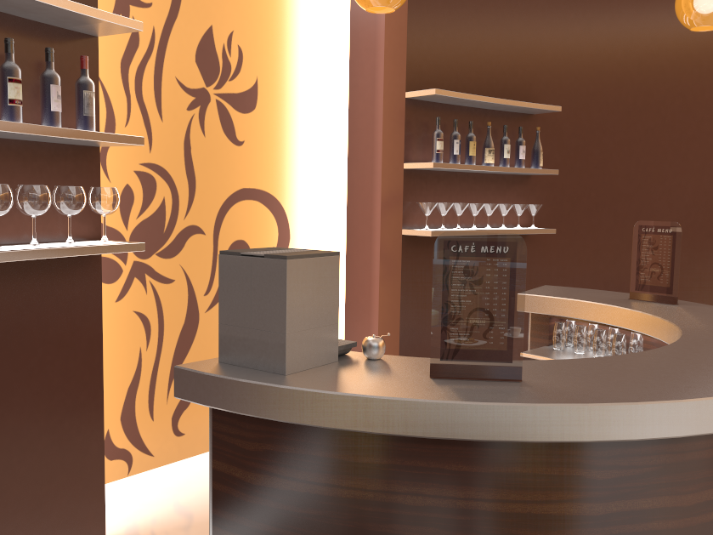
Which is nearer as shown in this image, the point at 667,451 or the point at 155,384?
the point at 667,451

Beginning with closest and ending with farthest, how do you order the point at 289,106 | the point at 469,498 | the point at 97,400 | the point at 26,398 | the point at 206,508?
the point at 469,498
the point at 26,398
the point at 97,400
the point at 206,508
the point at 289,106

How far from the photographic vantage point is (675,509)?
2.04 meters

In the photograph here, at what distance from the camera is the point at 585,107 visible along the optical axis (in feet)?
19.2

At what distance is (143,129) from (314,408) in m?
2.71

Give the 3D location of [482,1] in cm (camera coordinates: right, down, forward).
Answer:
(86, -182, 518)

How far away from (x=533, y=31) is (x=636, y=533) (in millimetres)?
4279

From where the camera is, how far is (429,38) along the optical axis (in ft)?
16.1

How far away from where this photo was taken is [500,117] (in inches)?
212

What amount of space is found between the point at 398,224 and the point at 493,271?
2795 mm

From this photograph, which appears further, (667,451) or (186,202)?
(186,202)

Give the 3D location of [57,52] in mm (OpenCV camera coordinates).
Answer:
(-1159, -833, 2913)

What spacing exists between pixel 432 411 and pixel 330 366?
1.49 feet

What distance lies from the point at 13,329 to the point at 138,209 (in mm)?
1509

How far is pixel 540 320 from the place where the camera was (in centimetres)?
414

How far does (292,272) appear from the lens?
2.12m

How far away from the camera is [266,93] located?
16.0ft

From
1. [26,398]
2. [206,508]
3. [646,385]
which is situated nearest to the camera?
[646,385]

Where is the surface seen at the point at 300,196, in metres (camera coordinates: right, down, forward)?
(-0.39, -0.49, 5.20)

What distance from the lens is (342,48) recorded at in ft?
17.8

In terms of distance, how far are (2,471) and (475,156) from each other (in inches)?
135

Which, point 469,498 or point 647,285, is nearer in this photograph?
point 469,498

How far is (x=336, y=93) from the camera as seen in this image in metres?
5.42
